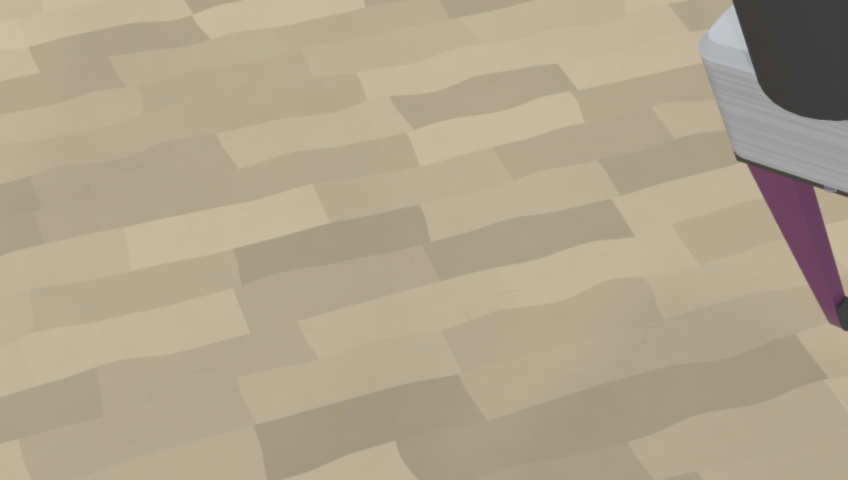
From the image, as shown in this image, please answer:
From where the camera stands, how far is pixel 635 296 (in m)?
0.794

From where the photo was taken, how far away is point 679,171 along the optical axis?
0.870 meters

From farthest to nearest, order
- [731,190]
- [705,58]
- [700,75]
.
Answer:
[700,75] → [731,190] → [705,58]

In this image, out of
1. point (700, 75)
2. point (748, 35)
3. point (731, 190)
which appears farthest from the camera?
point (700, 75)

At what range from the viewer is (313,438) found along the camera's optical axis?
72.2 centimetres

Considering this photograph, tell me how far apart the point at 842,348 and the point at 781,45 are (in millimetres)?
356

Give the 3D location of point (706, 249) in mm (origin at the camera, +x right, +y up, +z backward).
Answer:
(155, -5, -821)

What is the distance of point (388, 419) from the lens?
731 millimetres

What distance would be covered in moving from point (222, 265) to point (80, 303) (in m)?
0.078

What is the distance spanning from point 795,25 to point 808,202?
0.143 metres

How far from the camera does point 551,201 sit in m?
0.850

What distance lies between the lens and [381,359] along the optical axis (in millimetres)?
760

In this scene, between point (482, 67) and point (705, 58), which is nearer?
point (705, 58)

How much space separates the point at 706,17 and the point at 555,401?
35.5 centimetres

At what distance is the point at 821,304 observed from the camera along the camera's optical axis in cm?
60.9

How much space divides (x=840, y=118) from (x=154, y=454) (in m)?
0.388

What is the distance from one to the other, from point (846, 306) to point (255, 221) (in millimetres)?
354

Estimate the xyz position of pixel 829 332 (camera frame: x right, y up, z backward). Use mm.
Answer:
(210, -48, -775)

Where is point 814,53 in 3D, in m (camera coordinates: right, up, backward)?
(0.115, 0.055, -0.441)

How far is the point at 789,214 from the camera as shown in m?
0.574

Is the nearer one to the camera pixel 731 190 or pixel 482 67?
pixel 731 190

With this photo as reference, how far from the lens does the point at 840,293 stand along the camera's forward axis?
1.978 feet
